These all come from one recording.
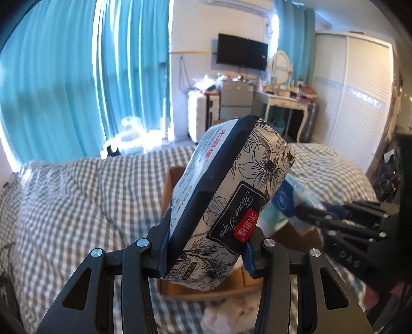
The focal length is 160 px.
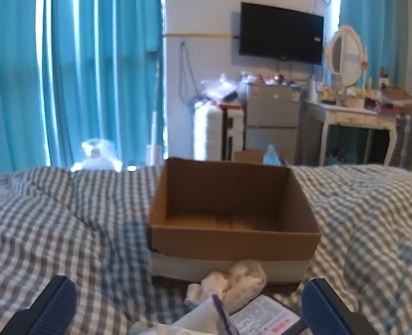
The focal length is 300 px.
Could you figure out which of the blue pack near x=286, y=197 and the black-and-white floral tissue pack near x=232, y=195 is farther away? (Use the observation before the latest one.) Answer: the blue pack
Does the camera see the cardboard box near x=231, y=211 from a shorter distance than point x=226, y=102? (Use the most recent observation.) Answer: yep
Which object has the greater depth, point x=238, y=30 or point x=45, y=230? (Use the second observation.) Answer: point x=238, y=30
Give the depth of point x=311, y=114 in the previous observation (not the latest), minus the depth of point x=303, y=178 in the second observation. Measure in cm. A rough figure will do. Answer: 116 cm
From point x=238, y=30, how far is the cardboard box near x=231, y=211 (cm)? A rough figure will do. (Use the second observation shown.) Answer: 201 cm
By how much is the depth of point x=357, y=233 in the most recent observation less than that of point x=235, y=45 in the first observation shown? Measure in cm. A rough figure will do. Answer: 101 cm
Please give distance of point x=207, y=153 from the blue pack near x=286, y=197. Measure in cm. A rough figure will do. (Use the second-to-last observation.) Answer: 14 cm
